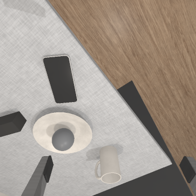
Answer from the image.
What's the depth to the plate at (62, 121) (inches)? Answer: It's roughly 19 in from the lens.
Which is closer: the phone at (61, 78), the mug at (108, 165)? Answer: The phone, I think.
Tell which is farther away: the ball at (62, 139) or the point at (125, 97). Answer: That's the point at (125, 97).
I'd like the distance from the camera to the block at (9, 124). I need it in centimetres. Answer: Estimated at 43 cm.
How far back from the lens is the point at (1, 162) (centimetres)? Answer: The depth is 60 cm.
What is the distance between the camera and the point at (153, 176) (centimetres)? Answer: Roughly 71 cm from the viewpoint.
